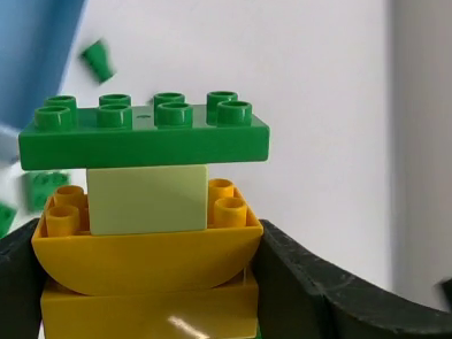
Query: To bring the pale lime block at (159, 199) to the light blue bin at (6, 58), should the robot move it toward the left or the right side of the image?
Result: left
Query: As seen in the frame, should the light blue bin at (6, 58) be carried up or down to reach the pale lime block at (159, 199)?
Result: down
Query: Would a robot that picked up the pale lime block at (159, 199) and carried it to the light blue bin at (6, 58) need to move it farther from the camera or closer to the camera?
Result: farther
